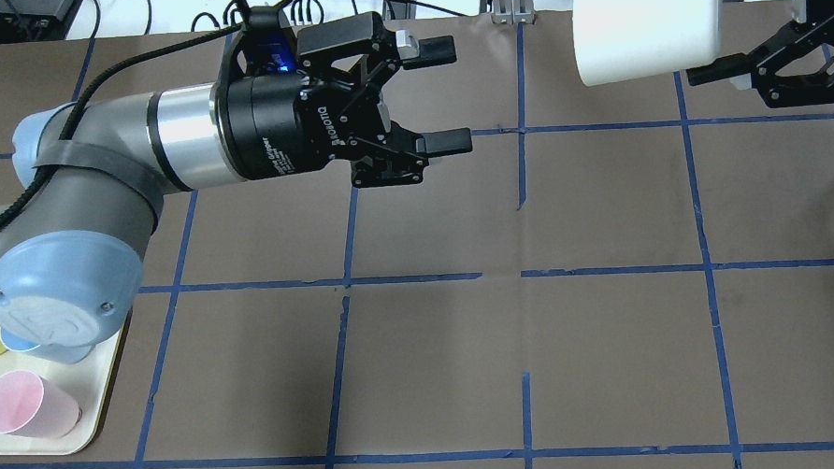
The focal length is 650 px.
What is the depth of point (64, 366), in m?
0.859
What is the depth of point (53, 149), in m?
0.445
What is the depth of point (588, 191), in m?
0.937
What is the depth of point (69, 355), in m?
0.842
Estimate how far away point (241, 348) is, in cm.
86.1
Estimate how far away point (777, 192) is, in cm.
91.1
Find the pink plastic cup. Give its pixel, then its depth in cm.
(17, 402), 80.7 cm
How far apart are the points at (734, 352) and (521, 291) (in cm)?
28.3
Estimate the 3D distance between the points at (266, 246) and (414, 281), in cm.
22.5
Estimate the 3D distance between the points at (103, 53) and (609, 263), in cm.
91.5
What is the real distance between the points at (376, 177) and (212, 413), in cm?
46.5
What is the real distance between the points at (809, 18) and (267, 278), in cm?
74.1
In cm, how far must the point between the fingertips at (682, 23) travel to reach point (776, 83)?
7.2
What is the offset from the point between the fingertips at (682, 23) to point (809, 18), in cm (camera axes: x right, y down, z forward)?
7.0, 0.5, -2.1
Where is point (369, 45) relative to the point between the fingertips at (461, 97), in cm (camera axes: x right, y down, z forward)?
-5.5, -1.5, -6.7
